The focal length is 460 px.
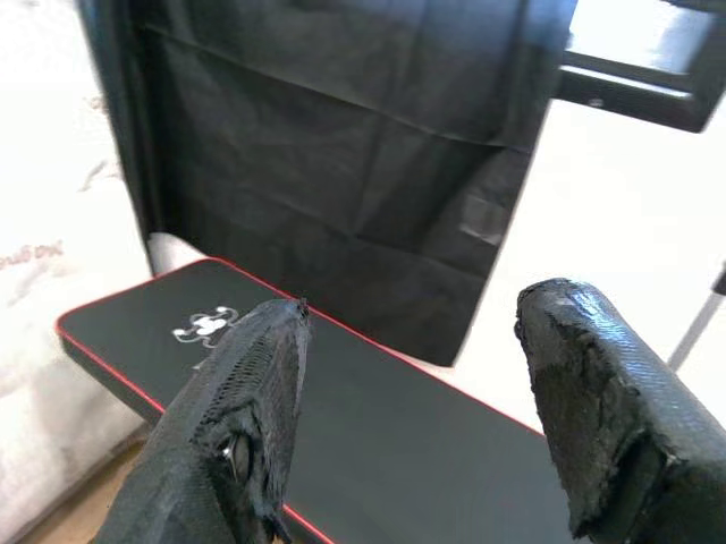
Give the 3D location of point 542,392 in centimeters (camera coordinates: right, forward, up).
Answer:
(3.4, 8.7, -2.4)

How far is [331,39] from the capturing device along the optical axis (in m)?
0.639

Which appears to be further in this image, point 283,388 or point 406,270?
point 406,270

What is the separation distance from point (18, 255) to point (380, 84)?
0.573 m

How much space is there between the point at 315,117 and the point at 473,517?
56.6 cm

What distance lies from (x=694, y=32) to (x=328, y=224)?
548 millimetres

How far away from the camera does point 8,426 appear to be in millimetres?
675

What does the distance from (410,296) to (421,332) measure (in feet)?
0.232

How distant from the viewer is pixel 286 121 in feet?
2.367

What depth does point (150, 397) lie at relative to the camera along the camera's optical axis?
0.498 meters

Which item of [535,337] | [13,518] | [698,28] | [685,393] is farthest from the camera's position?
[13,518]

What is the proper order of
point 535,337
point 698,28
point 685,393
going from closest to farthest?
point 685,393 → point 535,337 → point 698,28

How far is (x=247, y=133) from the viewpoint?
76.2 centimetres

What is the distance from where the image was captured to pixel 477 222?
26.59 inches

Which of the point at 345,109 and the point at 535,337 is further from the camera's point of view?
the point at 345,109

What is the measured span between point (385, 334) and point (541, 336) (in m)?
0.730

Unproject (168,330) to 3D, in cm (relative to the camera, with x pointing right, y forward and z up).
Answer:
(-25.7, 59.1, -8.3)

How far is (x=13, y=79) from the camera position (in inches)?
24.15

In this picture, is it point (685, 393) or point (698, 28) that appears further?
point (698, 28)

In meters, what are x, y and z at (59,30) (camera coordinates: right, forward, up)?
(-0.452, 0.666, 0.349)

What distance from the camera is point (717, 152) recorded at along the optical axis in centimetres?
58.0

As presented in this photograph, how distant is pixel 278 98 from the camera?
71.1 centimetres

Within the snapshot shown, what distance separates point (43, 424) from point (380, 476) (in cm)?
58.8
